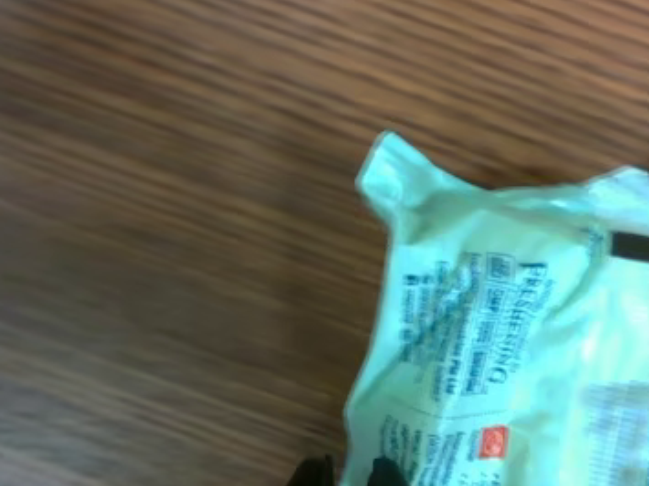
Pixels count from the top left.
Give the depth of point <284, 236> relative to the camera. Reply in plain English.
The depth is 11.6cm.
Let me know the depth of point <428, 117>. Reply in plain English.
Close to 11.4cm.
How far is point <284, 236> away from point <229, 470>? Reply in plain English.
Around 4.9cm.
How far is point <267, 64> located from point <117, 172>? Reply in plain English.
They're about 3.6cm apart.
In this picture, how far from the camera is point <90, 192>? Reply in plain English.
Depth: 11.9cm.
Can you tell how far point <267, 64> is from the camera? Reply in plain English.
Roughly 11.6cm from the viewpoint.
